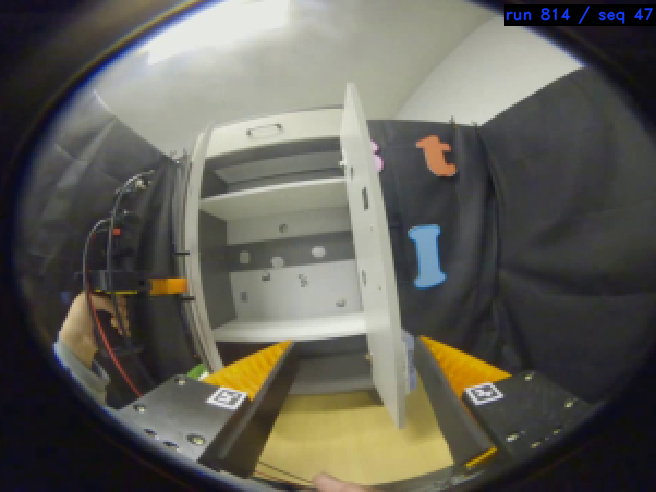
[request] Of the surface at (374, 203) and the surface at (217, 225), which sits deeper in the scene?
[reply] the surface at (217, 225)
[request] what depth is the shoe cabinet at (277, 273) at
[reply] 0.848 m
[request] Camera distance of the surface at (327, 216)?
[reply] 0.849 m
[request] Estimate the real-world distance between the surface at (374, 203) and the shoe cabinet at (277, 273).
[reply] 0.640 m
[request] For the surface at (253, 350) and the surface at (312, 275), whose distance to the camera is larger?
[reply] the surface at (312, 275)
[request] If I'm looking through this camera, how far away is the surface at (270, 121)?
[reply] 0.600 m
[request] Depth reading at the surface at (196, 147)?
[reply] 0.580 m
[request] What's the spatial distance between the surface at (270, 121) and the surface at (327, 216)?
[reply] 0.465 m
